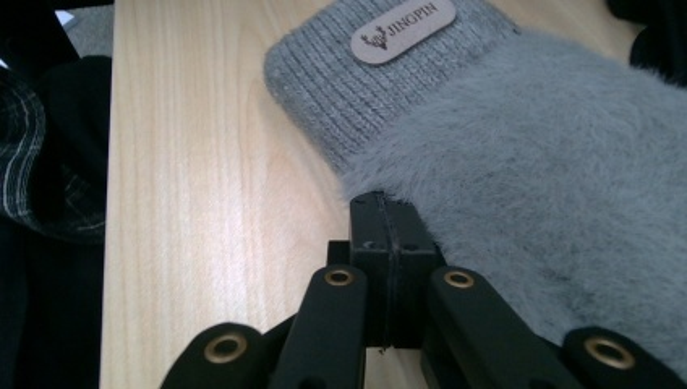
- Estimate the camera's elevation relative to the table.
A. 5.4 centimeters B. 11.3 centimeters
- B.
